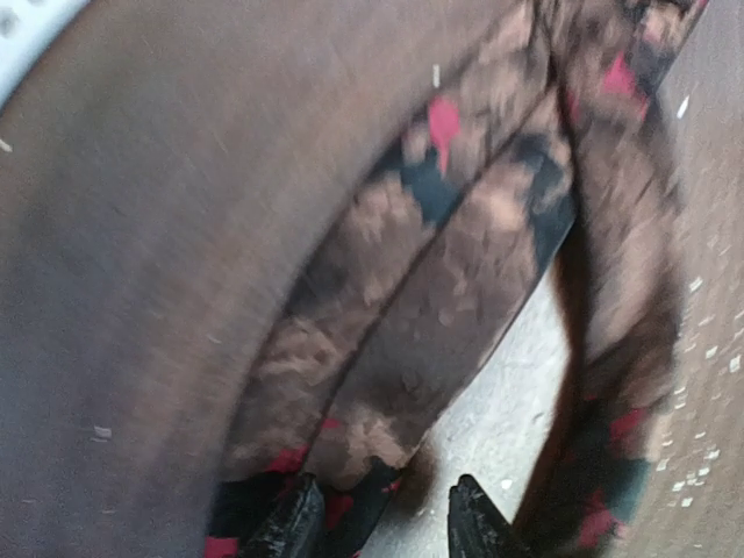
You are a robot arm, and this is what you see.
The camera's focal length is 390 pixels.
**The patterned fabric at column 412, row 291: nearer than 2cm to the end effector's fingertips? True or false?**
False

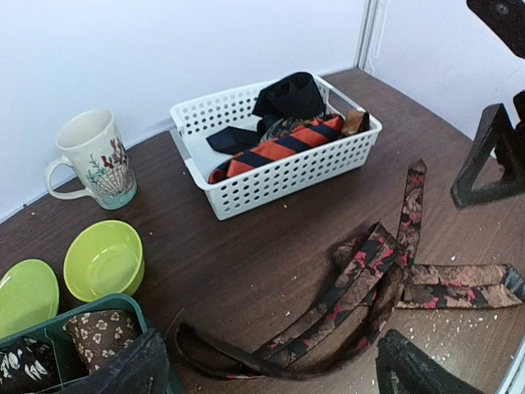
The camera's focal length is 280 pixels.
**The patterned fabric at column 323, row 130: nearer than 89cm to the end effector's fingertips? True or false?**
True

